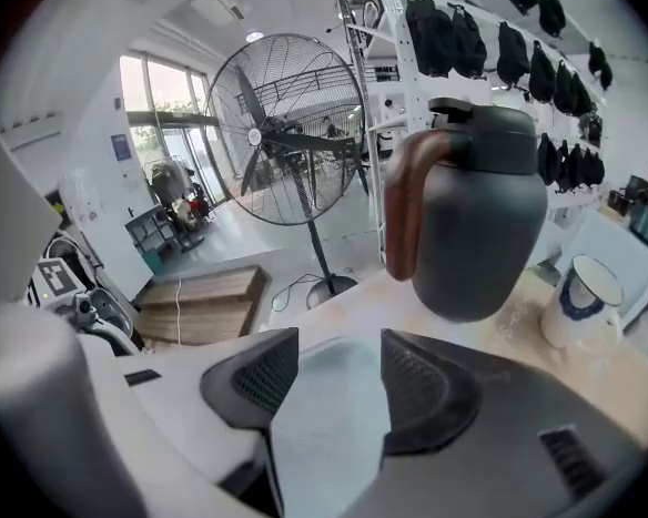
Give me the depth of point (x=222, y=227). Answer in m. -> 2.42
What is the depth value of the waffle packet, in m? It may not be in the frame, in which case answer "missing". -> missing
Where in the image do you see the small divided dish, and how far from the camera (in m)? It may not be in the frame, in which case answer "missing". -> missing
Are the camera and the dark jug separated by more than 0.05 m? It may not be in the frame, in which case answer "missing". -> Yes
